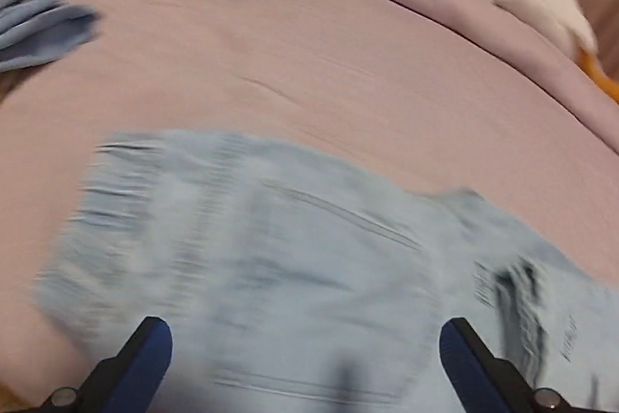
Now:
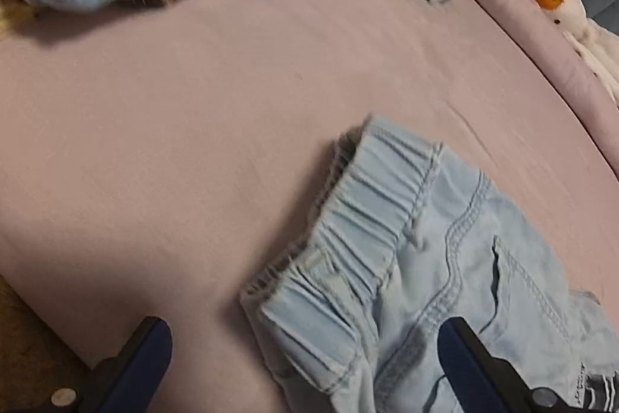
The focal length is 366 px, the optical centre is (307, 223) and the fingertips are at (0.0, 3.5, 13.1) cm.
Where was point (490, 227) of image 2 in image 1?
[257, 175]
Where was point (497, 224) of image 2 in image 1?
[269, 169]
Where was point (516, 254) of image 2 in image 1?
[303, 186]
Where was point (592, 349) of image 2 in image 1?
[484, 245]
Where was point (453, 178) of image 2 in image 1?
[192, 151]
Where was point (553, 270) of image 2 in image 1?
[372, 184]
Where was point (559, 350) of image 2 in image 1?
[402, 260]
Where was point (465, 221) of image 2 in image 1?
[223, 181]
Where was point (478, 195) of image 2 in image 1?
[229, 154]
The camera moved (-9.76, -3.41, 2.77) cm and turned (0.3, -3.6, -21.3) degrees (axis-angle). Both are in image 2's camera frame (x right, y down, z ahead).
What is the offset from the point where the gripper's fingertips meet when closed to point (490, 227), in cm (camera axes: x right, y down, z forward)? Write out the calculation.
In image 1: (257, 175)
Lens distortion: too large to triangulate
Depth ≈ 15.7 cm
Right of the camera ≈ 8.6 cm
Down from the camera ≈ 0.2 cm
Offset = (right, down, depth) - fingertips = (8.6, 0.2, 15.7) - (0.0, 3.5, 13.1) = (8.6, -3.3, 2.6) cm
Is that point where the fingertips would close? no
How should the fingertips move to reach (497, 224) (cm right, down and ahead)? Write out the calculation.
In image 1: (269, 169)
Lens distortion: too large to triangulate
Depth ≈ 16.0 cm
Right of the camera ≈ 9.2 cm
Down from the camera ≈ 0.1 cm
Offset = (right, down, depth) - fingertips = (9.2, 0.1, 16.0) - (0.0, 3.5, 13.1) = (9.2, -3.4, 2.9) cm
Is that point where the fingertips would close? no
